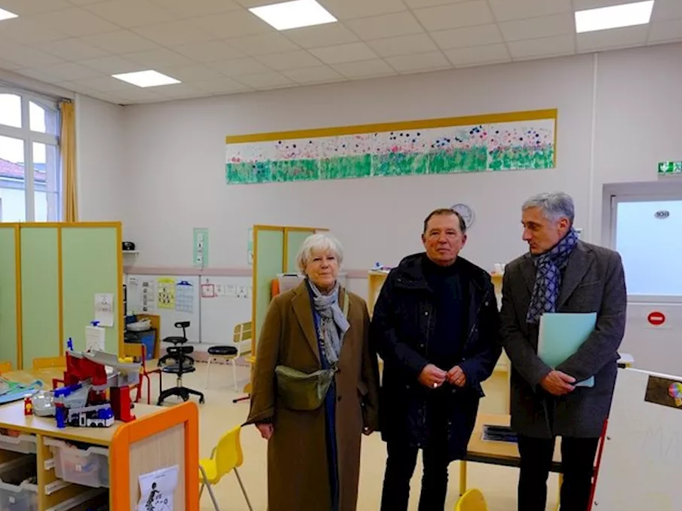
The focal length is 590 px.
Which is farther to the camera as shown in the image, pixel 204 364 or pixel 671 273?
pixel 204 364

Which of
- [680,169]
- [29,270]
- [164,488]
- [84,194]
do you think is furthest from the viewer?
[84,194]

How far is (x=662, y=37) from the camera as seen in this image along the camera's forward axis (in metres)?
5.49

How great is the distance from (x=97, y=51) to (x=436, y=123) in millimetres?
3539

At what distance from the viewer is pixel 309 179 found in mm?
6975

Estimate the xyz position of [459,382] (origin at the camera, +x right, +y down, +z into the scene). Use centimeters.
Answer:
(45, 49, 233)

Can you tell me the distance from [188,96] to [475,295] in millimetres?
5891

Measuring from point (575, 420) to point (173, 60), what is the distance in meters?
5.12

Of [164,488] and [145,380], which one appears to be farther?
[145,380]

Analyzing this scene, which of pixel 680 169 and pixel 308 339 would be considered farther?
pixel 680 169

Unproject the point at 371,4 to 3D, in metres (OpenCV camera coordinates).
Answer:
(0.23, -1.93, 4.54)

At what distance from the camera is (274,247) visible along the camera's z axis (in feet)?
19.2

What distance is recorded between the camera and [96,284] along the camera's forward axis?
14.0ft

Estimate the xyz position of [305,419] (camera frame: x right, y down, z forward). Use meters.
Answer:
(-0.15, 0.66, 2.36)

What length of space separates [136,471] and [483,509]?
4.06ft

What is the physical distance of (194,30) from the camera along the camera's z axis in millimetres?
4989

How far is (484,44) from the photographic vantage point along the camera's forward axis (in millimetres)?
5556

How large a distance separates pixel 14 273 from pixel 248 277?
2999 mm

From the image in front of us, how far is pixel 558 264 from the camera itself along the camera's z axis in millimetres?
2312

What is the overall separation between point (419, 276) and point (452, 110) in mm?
4375

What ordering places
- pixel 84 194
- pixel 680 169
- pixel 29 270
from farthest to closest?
pixel 84 194 > pixel 680 169 > pixel 29 270

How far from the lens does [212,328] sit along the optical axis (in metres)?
7.40

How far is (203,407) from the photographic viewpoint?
5424 millimetres
